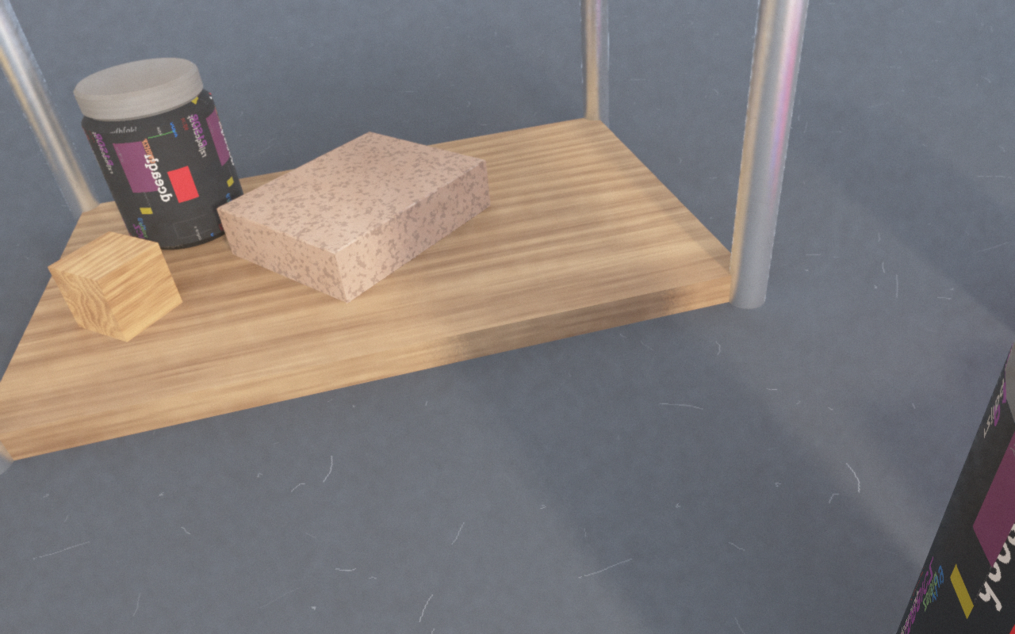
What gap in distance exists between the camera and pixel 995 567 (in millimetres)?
120

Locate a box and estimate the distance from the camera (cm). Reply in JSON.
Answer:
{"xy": [356, 212], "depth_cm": 41.9}

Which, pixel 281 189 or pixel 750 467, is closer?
pixel 750 467

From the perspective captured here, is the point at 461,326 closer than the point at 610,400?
No

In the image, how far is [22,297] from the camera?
473 millimetres

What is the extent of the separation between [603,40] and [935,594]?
1.578ft

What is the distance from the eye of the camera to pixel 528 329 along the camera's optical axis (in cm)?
38.3

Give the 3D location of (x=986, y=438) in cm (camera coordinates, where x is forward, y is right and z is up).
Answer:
(12.6, 8.1, -2.1)

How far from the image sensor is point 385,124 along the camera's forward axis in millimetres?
661

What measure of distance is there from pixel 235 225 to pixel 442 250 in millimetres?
121

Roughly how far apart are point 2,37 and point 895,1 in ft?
2.803

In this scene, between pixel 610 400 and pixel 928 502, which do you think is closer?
pixel 928 502

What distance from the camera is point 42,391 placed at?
366 millimetres

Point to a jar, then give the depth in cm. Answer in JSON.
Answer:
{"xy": [160, 150], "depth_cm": 42.9}

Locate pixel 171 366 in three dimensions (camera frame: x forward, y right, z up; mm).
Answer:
(373, -168, -25)

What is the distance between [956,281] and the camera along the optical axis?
40.3 cm

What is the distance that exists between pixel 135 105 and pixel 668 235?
1.017ft

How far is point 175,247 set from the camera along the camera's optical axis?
466 mm

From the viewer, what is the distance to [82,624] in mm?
278
